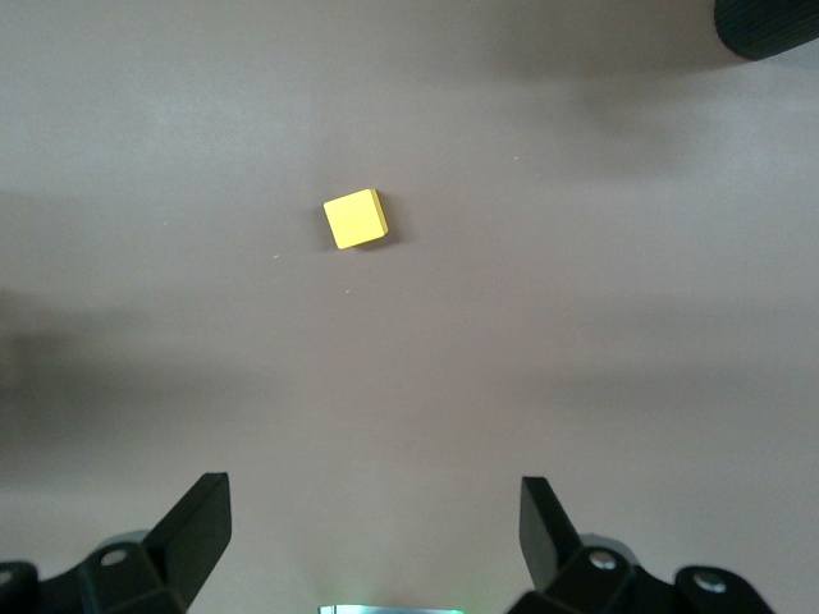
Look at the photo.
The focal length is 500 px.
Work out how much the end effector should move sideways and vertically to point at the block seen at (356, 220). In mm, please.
42 millimetres to the left; 109 millimetres up
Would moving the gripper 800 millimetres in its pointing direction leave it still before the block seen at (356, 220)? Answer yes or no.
no
